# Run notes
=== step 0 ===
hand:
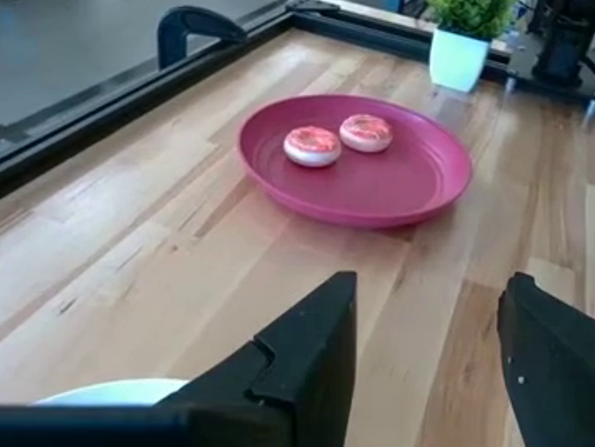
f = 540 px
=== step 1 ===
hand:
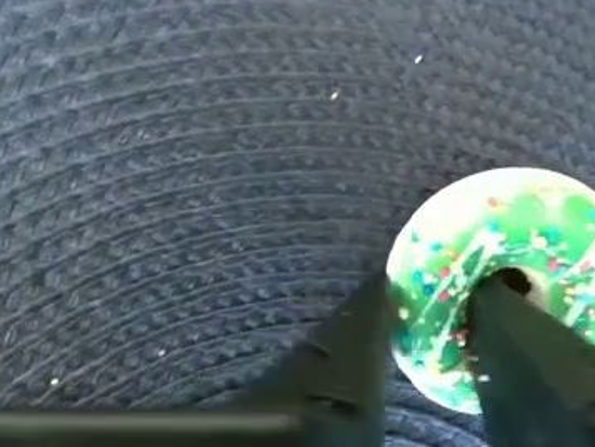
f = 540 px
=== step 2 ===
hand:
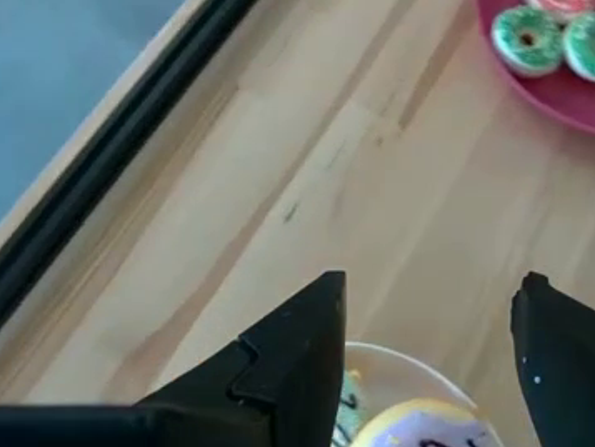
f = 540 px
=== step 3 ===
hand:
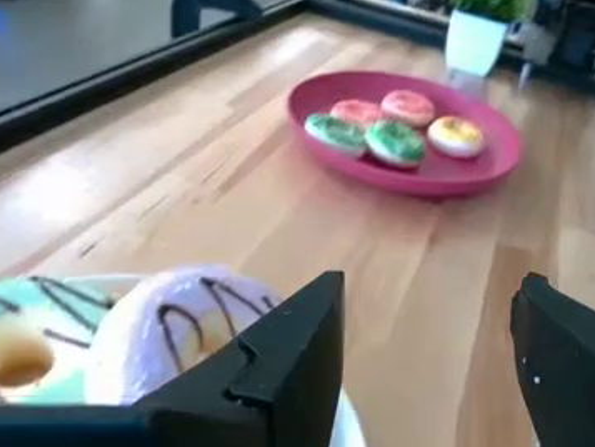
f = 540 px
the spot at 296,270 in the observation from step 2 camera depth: 13.1 in
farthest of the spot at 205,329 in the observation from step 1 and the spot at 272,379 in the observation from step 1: The spot at 205,329 in the observation from step 1
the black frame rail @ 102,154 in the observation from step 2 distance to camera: 14.4 in
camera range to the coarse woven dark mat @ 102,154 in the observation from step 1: 4.2 in
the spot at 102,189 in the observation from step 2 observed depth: 14.4 in
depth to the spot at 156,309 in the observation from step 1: 4.2 in
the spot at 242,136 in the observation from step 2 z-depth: 14.4 in
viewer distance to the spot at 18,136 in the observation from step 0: 88.5 in
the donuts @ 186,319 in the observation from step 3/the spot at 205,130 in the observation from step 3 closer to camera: The donuts @ 186,319 in the observation from step 3
